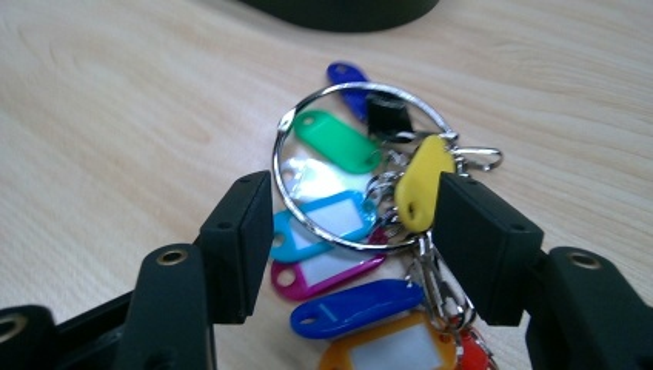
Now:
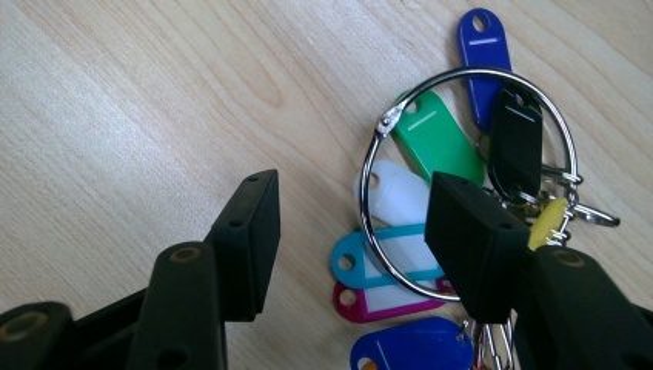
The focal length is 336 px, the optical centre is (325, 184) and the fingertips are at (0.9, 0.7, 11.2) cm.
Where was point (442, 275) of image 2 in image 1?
[370, 231]
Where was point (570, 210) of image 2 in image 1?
[458, 157]
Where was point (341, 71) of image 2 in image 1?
[253, 113]
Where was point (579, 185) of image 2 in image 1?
[456, 140]
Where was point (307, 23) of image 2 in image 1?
[225, 93]
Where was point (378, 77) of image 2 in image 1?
[280, 111]
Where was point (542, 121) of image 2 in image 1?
[408, 109]
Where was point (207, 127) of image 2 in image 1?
[149, 166]
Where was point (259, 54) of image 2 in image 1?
[190, 115]
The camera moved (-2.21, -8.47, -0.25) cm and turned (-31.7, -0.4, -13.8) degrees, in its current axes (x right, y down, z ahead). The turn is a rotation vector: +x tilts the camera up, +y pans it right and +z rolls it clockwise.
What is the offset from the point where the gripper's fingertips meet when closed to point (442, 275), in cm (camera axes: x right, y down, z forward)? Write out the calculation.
Match in image 1: (370, 231)
Lens distortion: small
Corrected for the turn = (370, 231) rotated by (31.7, 0.4, 13.8) degrees = (386, 49)
Shift in y = 49 - 275 = -226 px
Pixels from centre = 49 - 184 = -135 px
Depth = (focal length · move down - pixels from centre · move ahead) / shift = (336 · (-8.47) - (-135) · (-0.25)) / (-226) = (-2845.92 - 33.75) / (-226) = -2879.67 / (-226) = 12.7 cm
Right of the camera = (x - centre x) · depth / focal length = (442 - 325) · 12.7 / 336 = 4.4 cm
Down from the camera = (y - centre y) · depth / focal length = (275 - 184) · 12.7 / 336 = 3.4 cm
From the fingertips = (right, down, depth) - fingertips = (4.4, 3.4, 12.7) - (0.9, 0.7, 11.2) = (3.5, 2.7, 1.5) cm
If I closed now, would that point be between the fingertips? no
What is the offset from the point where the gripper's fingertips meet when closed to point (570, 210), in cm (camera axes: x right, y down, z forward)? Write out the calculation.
Match in image 1: (458, 157)
Lens distortion: small
Corrected for the turn = (458, 157) rotated by (31.7, 0.4, 13.8) degrees = (516, -16)
Shift in y = -16 - 210 = -226 px
Pixels from centre = -16 - 184 = -200 px
Depth = (focal length · move down - pixels from centre · move ahead) / shift = (336 · (-8.47) - (-200) · (-0.25)) / (-226) = (-2845.92 - 50) / (-226) = -2895.92 / (-226) = 12.8 cm
Right of the camera = (x - centre x) · depth / focal length = (570 - 325) · 12.8 / 336 = 9.3 cm
Down from the camera = (y - centre y) · depth / focal length = (210 - 184) · 12.8 / 336 = 1.0 cm
From the fingertips = (right, down, depth) - fingertips = (9.3, 1.0, 12.8) - (0.9, 0.7, 11.2) = (8.4, 0.3, 1.6) cm
If I closed now, would that point be between the fingertips? no
